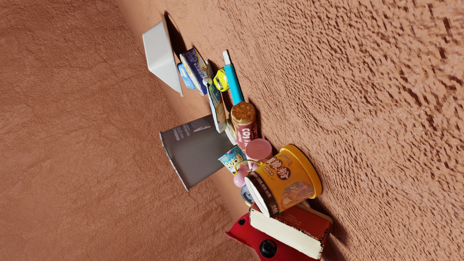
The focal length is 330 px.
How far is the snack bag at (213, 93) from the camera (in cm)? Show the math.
Edge pixels: (206, 62), (225, 129)
Actual span ≈ 19.9 cm
Apparent span = √((225 − 206)² + (129 − 62)²) = 70 px
Depth = focal length × actual span / apparent span = 330 × 19.9 / 70 = 93.8 cm
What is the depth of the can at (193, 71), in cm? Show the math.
Edge pixels: (183, 52), (207, 93)
Actual span ≈ 14.4 cm
Apparent span = √((207 − 183)² + (93 − 52)²) = 48 px
Depth = focal length × actual span / apparent span = 330 × 14.4 / 48 = 99.0 cm
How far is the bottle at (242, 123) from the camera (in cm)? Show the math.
Edge pixels: (234, 105), (244, 152)
Actual span ≈ 12.1 cm
Apparent span = √((244 − 234)² + (152 − 105)²) = 48 px
Depth = focal length × actual span / apparent span = 330 × 12.1 / 48 = 83.2 cm
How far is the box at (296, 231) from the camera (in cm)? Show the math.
Edge pixels: (250, 206), (326, 239)
Actual span ≈ 17.6 cm
Apparent span = √((326 − 250)² + (239 − 206)²) = 83 px
Depth = focal length × actual span / apparent span = 330 × 17.6 / 83 = 70.0 cm
